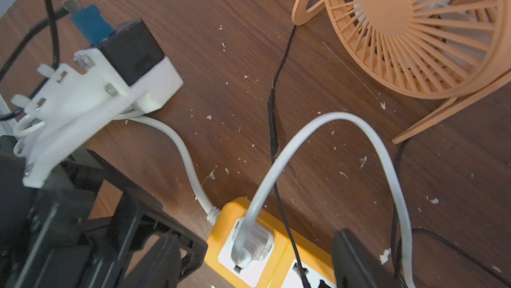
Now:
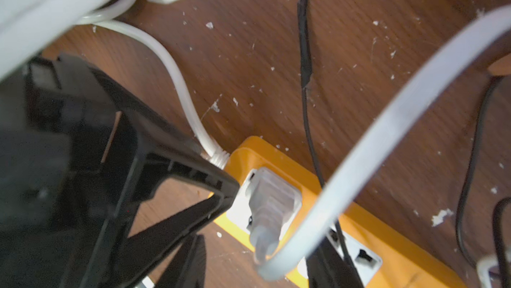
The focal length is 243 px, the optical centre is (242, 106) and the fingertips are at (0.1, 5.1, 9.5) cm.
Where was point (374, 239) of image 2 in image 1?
[329, 270]
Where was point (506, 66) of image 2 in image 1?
[406, 138]
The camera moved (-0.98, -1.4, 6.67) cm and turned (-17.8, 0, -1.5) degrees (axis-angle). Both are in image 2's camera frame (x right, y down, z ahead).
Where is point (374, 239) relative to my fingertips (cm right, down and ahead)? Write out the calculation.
In image 1: (329, 270)
Lens distortion: small
With the camera's turn undone = (329, 270) rotated by (17.8, 0, 1.5) degrees = (314, 178)
Disparity in y = 178 - 239 = -61 px
Pixels from centre = 178 - 106 = 72 px
Depth = (focal length · move down - pixels from centre · move ahead) / disparity = (243 · (-1.4) - 72 · 6.67) / (-61) = (-340.2 - 480.24) / (-61) = -820.44 / (-61) = 13.4 cm
Right of the camera ≈ 7.3 cm
Down from the camera ≈ 6.8 cm
From the fingertips = (right, down, depth) - fingertips = (7.3, 6.8, 13.4) - (0.1, 5.1, 9.5) = (7.2, 1.7, 3.9) cm
Is that point where the fingertips would close? no
